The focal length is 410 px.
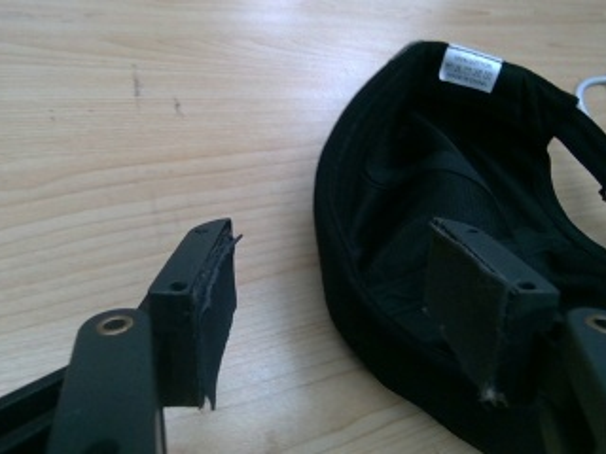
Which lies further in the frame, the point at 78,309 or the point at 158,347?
the point at 78,309

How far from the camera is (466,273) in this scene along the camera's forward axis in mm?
84

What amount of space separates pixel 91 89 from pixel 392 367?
0.209m

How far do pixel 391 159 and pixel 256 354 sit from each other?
0.126 metres

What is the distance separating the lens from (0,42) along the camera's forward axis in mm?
227

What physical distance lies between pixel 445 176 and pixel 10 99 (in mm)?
223

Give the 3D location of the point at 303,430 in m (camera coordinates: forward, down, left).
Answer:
(0.149, 0.074, 0.000)

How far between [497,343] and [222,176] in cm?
16.1

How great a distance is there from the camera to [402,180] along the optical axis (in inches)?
8.39

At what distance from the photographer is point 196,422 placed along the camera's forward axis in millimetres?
142

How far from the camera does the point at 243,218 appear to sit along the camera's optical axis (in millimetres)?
197

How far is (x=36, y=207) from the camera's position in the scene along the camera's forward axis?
17.4cm

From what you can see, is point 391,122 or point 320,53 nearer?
point 391,122

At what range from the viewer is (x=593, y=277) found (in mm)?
206

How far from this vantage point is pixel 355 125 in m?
0.195

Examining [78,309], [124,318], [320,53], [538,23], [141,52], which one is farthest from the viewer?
[538,23]

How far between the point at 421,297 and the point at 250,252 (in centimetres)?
7.8

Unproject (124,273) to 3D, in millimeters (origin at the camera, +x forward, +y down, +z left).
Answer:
(167, 19, 74)

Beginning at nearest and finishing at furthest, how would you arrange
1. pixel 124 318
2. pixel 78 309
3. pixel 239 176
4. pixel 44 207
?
pixel 124 318, pixel 78 309, pixel 44 207, pixel 239 176

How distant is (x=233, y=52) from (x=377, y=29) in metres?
0.132

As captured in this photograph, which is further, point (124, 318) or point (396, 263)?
point (396, 263)

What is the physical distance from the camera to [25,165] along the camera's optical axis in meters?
0.185

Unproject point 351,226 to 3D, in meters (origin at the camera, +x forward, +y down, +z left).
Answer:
(0.200, 0.000, -0.023)
